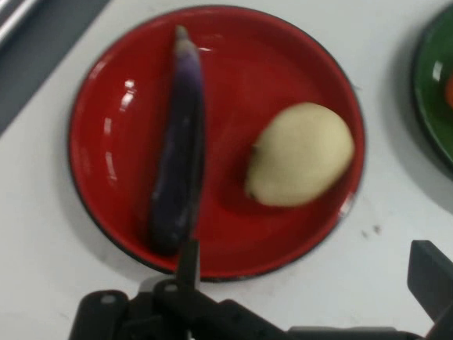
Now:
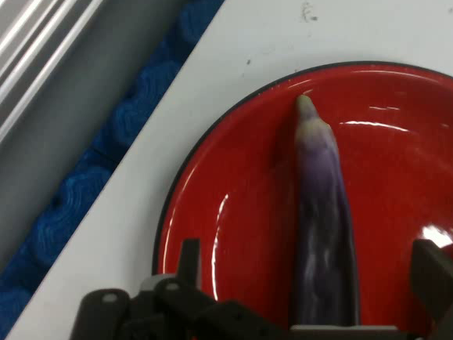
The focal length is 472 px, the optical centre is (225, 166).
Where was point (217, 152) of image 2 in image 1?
[115, 59]
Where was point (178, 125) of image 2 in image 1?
[93, 45]
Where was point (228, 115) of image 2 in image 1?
[126, 35]
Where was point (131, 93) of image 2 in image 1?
hidden
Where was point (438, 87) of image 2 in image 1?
[268, 24]
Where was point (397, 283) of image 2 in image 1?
[232, 152]
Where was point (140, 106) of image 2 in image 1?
hidden
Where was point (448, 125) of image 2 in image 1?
[277, 52]
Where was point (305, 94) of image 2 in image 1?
[181, 25]
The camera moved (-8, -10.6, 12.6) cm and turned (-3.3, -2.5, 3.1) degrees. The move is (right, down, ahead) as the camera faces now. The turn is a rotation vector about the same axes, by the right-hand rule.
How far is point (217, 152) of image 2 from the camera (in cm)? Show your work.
Match in image 1: (115, 59)
Lens distortion: small
Without the rotation = (115, 59) rotated by (3.3, 2.5, -3.1) degrees = (129, 37)
Disparity in y = 37 - 152 = -115 px
Pixels from centre = 37 - 166 = -129 px
Depth = (focal length × move down - pixels from centre × move ahead) / disparity = (472 × (-10.6) - (-129) × 12.6) / (-115) = (-5003.2 - (-1625.4)) / (-115) = -3377.8 / (-115) = 29.4 cm
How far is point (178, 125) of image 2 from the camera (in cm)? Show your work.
Match in image 1: (93, 45)
Lens distortion: small
Without the rotation = (93, 45) rotated by (3.3, 2.5, -3.1) degrees = (106, 24)
Disparity in y = 24 - 125 = -101 px
Pixels from centre = 24 - 166 = -142 px
Depth = (focal length × move down - pixels from centre × move ahead) / disparity = (472 × (-10.6) - (-142) × 12.6) / (-101) = (-5003.2 - (-1789.2)) / (-101) = -3214 / (-101) = 31.8 cm
